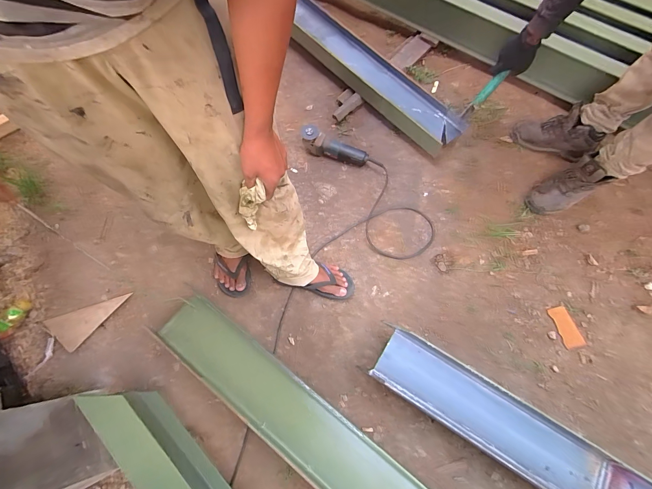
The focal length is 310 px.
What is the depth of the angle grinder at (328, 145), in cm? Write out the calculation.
Endpoints: (300, 130), (365, 163)
Real size ≈ 27.7 cm
Size in the image = √((365 − 300)² + (163 − 130)²) = 73 px
Depth = focal length × real size ÷ size in the image = 310 × 27.7 ÷ 73 = 117.6 cm
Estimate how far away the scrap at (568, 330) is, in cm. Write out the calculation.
Endpoints: (555, 306), (577, 348)
Real size ≈ 14.5 cm
Size in the image = √((577 − 555)² + (348 − 306)²) = 47 px
Depth = focal length × real size ÷ size in the image = 310 × 14.5 ÷ 47 = 95.6 cm
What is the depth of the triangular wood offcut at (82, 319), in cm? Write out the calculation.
Endpoints: (43, 323), (132, 294)
Real size ≈ 29.2 cm
Size in the image = √((132 − 43)² + (323 − 294)²) = 94 px
Depth = focal length × real size ÷ size in the image = 310 × 29.2 ÷ 94 = 96.3 cm
